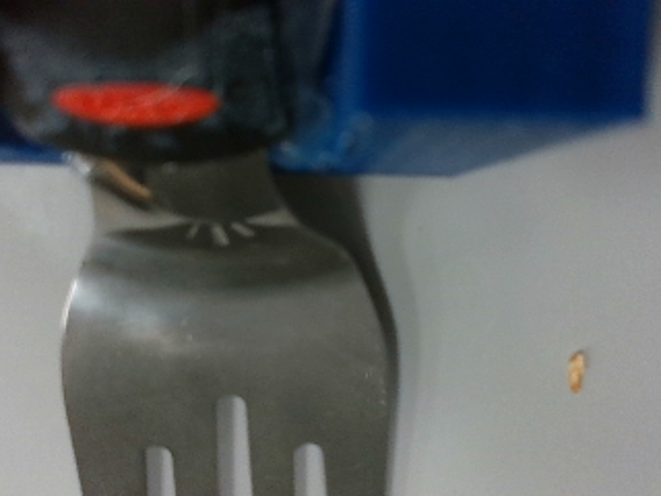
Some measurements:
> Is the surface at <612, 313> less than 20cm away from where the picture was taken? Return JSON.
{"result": true}
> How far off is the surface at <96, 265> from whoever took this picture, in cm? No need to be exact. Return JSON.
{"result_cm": 8}
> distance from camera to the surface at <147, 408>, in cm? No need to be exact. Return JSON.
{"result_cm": 8}
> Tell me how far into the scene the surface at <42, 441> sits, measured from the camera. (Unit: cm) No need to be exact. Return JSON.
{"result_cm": 9}
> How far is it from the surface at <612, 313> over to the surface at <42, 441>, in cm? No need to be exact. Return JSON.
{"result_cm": 8}
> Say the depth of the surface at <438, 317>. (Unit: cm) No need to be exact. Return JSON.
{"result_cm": 8}
